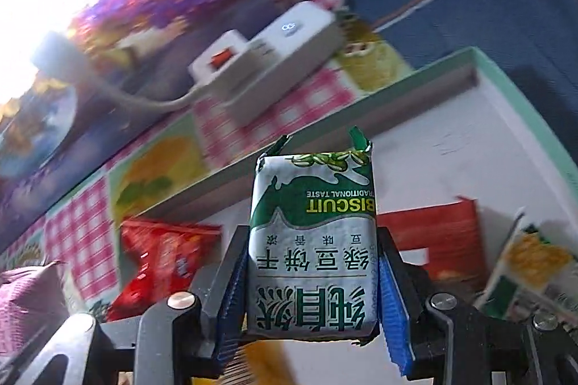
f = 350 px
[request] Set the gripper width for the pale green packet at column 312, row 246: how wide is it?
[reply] 0.039 m
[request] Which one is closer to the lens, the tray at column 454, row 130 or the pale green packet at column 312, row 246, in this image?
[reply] The pale green packet
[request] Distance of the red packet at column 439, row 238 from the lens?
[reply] 0.162 m
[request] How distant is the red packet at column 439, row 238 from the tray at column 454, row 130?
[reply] 0.083 m
